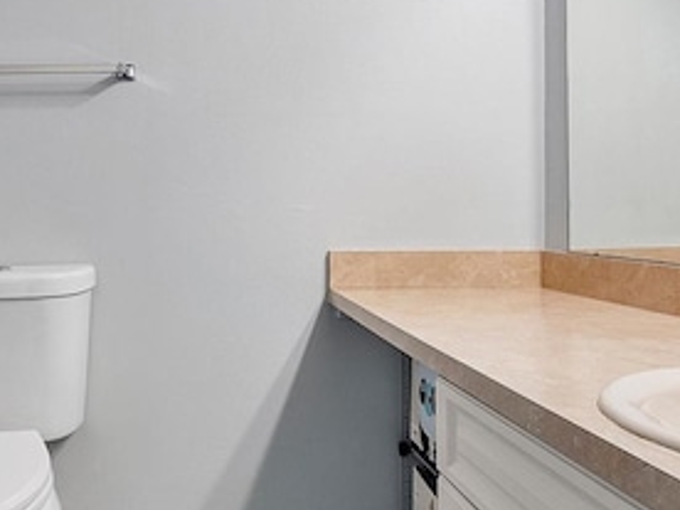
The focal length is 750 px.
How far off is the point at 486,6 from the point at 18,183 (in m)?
1.27

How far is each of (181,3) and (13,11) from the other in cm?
42

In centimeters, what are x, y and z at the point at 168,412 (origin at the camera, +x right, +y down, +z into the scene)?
(-44, 40, 188)

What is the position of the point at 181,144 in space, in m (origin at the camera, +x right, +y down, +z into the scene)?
(-0.40, -0.28, 1.84)

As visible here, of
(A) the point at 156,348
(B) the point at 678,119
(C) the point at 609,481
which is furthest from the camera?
(A) the point at 156,348

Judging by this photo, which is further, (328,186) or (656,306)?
(328,186)

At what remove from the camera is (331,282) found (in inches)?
75.6

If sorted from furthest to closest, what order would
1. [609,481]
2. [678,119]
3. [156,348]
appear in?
[156,348] > [678,119] > [609,481]

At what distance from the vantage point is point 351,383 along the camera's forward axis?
1981 millimetres

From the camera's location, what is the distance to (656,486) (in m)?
0.66

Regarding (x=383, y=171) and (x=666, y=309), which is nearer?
(x=666, y=309)

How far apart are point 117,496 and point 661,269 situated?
1.32 m

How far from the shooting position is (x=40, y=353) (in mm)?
1635

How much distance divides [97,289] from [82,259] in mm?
83

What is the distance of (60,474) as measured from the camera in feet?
5.98

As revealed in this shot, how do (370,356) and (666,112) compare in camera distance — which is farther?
(370,356)

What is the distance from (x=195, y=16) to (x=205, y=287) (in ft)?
2.23

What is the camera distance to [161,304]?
185 cm

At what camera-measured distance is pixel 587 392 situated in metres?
0.90

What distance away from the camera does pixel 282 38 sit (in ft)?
6.16

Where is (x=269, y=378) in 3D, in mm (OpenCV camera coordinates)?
(-190, 310, 1929)

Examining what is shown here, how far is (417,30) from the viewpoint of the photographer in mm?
1954

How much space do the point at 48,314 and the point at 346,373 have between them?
0.77 meters
